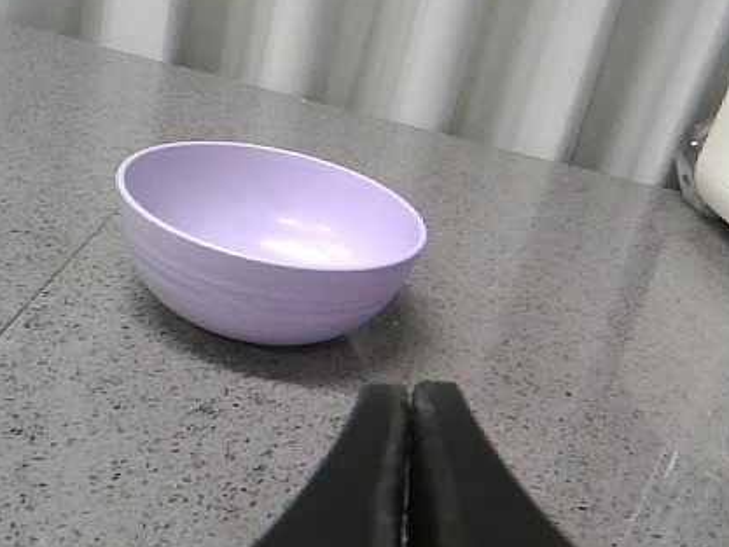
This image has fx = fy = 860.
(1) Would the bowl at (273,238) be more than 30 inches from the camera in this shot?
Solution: no
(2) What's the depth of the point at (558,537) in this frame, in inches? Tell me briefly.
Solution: The point at (558,537) is at a depth of 3.2 inches.
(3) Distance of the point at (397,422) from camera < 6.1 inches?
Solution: yes
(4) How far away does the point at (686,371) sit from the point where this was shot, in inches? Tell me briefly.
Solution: The point at (686,371) has a depth from the camera of 18.4 inches.
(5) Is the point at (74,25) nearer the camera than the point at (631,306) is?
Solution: no
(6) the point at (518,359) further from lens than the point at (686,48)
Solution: no
